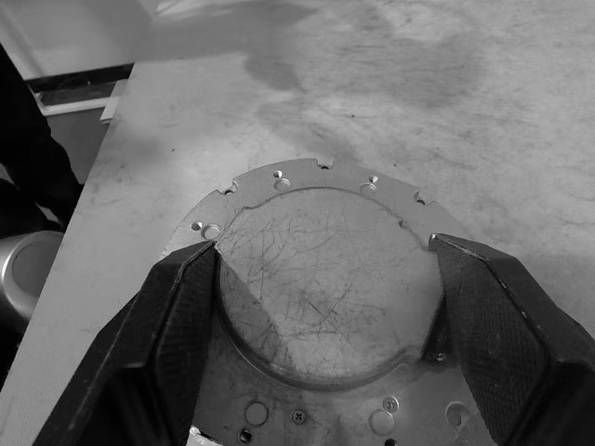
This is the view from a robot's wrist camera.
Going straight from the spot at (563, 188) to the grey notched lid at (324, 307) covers 124 mm.
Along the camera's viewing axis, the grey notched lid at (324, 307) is 89 mm out.
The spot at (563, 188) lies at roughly 150 mm from the camera.
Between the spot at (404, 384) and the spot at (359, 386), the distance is 10 mm.
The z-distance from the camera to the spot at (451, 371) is 84 mm.
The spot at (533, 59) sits 202 mm from the camera.
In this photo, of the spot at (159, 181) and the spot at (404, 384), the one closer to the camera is the spot at (404, 384).
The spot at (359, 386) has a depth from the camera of 81 mm.
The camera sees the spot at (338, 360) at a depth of 82 mm.
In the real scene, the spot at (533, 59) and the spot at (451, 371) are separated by 196 mm, point to point.
